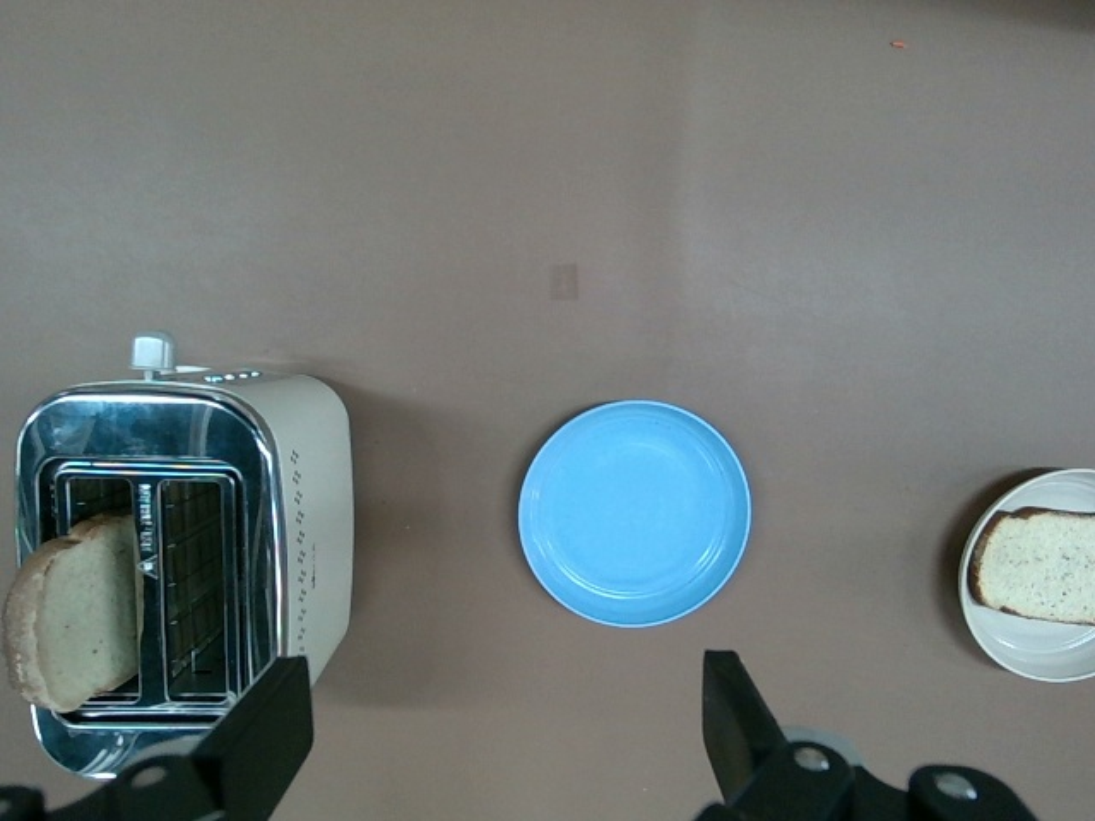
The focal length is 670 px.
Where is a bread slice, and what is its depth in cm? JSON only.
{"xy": [74, 599], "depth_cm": 37.1}
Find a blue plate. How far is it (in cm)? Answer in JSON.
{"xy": [637, 512], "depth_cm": 58.0}
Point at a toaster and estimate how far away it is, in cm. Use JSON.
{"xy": [226, 460], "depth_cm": 38.4}
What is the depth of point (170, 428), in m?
0.379
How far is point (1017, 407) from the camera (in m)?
0.590
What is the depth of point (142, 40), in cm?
52.2
